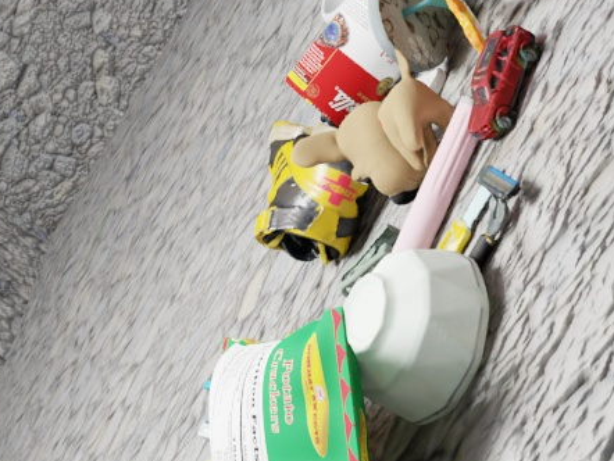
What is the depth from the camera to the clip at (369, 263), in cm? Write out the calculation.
Edge pixels: (398, 229), (340, 289)
Physical span across the view ≈ 6.9 cm
Span in pixels = √((398 − 340)² + (289 − 229)²) = 83 px
Focal length ≈ 1270 px
Distance = focal length × physical span / span in pixels = 1270 × 6.9 / 83 = 105.6 cm
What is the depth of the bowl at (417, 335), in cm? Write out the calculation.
Edge pixels: (416, 249), (416, 423)
Physical span across the view ≈ 11.4 cm
Span in pixels = 423 − 249 = 174 px
Distance = focal length × physical span / span in pixels = 1270 × 11.4 / 174 = 83.2 cm
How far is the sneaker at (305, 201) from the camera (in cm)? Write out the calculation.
Edge pixels: (324, 126), (303, 261)
Physical span across the view ≈ 12.8 cm
Span in pixels = √((324 − 303)² + (261 − 126)²) = 137 px
Distance = focal length × physical span / span in pixels = 1270 × 12.8 / 137 = 118.7 cm
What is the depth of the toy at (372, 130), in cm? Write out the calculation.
Edge pixels: (294, 163), (404, 56)
Physical span across the view ≈ 12.5 cm
Span in pixels = √((404 − 294)² + (163 − 56)²) = 153 px
Distance = focal length × physical span / span in pixels = 1270 × 12.5 / 153 = 103.8 cm
